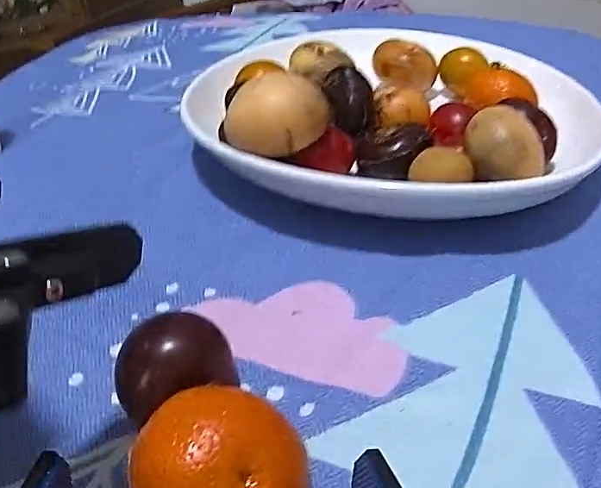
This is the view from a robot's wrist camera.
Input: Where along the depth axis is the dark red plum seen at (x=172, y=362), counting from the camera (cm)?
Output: Roughly 14.7 centimetres
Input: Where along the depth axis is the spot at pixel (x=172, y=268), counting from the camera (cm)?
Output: Roughly 23.6 centimetres
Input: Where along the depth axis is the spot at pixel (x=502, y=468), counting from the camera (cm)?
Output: Roughly 14.8 centimetres
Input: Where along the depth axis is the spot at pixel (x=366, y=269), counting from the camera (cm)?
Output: Roughly 22.7 centimetres
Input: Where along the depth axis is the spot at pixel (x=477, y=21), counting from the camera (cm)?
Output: Roughly 53.5 centimetres
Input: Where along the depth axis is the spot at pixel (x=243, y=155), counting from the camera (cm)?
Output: Roughly 23.7 centimetres
